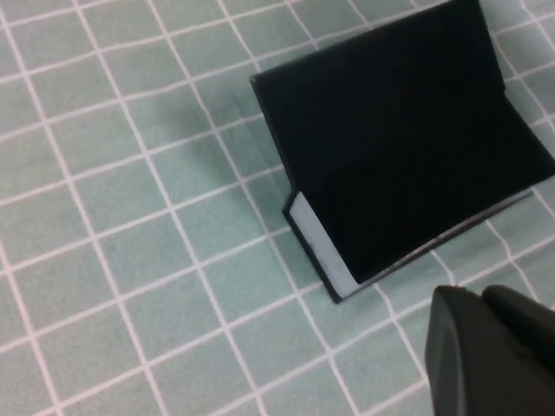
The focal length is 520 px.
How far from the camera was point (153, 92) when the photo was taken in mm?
346

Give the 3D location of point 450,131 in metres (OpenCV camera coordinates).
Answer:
(0.108, -0.054, 0.324)

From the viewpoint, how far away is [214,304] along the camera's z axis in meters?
0.30

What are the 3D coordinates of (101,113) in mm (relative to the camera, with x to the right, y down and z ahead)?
(-109, -67, 334)

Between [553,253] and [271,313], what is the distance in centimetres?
19.8

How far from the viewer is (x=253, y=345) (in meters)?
0.30

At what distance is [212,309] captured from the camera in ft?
0.99

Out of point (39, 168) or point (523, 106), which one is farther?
point (523, 106)

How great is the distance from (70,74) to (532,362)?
332 mm

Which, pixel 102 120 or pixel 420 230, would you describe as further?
pixel 102 120

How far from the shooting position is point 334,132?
300 mm

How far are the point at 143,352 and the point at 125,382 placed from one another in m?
0.02

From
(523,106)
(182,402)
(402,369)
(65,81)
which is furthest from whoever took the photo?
(523,106)

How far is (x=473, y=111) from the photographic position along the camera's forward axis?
0.33 metres

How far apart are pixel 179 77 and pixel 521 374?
1.044 feet

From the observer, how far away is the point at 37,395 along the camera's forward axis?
0.894 feet

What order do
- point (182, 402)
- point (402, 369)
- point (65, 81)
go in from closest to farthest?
point (182, 402)
point (402, 369)
point (65, 81)

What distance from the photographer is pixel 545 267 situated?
13.84 inches

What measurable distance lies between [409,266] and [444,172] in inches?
2.47

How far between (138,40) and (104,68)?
0.105 ft

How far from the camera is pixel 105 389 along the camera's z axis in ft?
0.92

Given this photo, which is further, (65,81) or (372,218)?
(65,81)

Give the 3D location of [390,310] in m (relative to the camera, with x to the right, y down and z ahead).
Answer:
(0.071, 0.055, 0.322)
